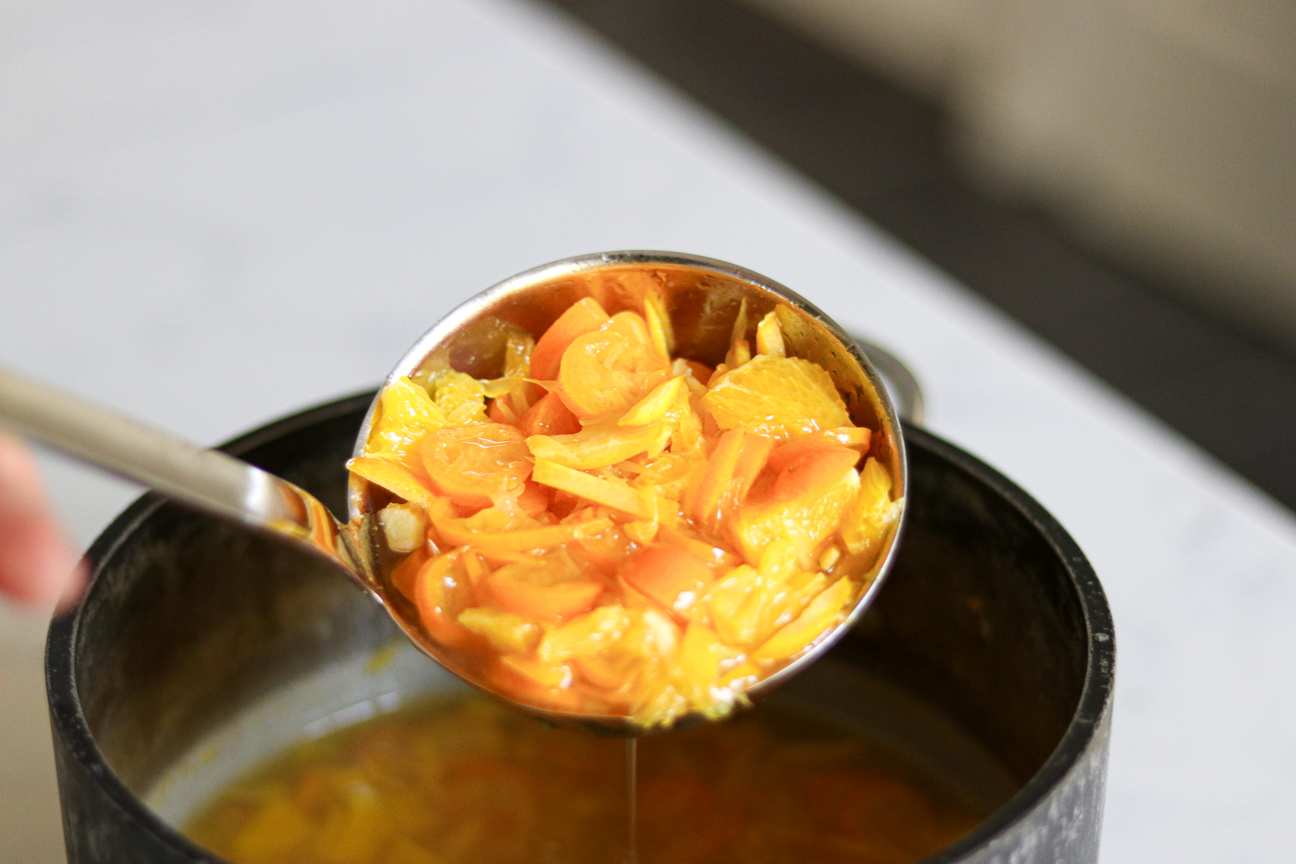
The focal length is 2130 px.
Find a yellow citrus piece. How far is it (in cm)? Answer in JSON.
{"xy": [599, 444], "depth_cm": 36.7}
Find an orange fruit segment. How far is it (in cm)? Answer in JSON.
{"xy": [776, 398], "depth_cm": 37.2}
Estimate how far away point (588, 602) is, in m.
0.35
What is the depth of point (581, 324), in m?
0.39
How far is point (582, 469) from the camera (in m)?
0.37
